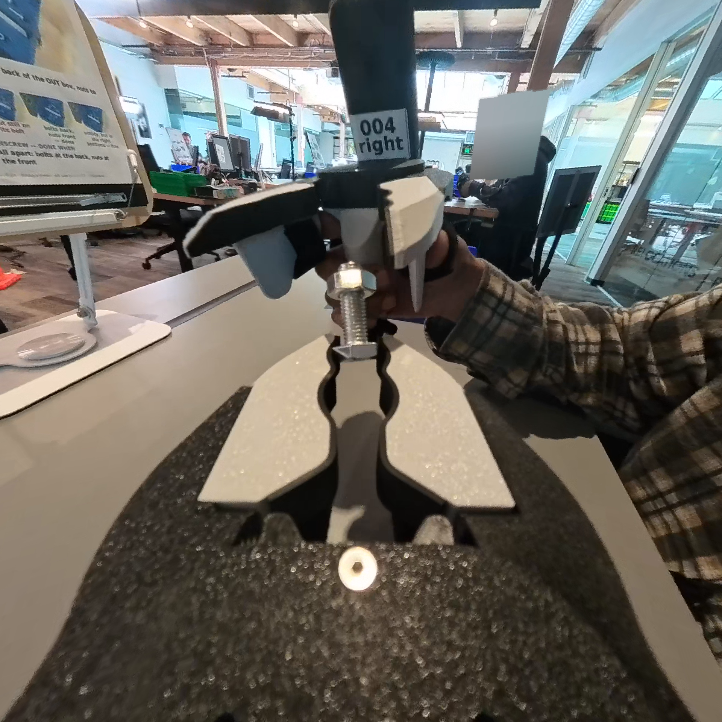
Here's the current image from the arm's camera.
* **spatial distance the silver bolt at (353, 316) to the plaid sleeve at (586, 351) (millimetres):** 293
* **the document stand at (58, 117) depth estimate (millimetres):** 317
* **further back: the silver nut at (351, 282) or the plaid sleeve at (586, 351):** plaid sleeve
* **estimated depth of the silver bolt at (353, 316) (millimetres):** 105
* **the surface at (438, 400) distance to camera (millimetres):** 91
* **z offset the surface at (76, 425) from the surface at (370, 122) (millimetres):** 92
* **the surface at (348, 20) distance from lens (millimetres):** 161
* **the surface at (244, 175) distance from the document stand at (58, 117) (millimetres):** 3640
